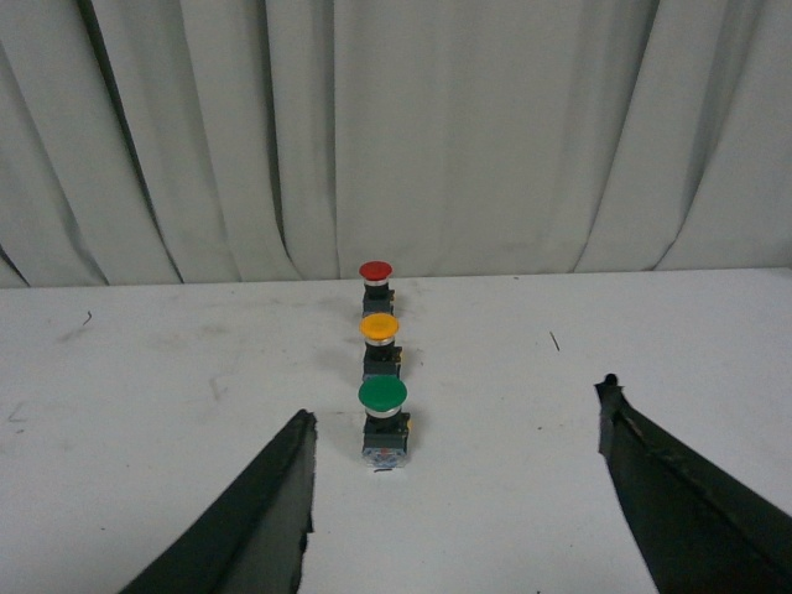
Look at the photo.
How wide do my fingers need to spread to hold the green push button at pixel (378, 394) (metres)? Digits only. 0.04
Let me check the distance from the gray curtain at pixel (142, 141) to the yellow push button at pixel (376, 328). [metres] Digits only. 0.36
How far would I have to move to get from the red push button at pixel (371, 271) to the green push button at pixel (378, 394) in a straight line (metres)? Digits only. 0.21
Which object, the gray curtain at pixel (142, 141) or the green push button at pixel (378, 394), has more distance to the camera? gray curtain
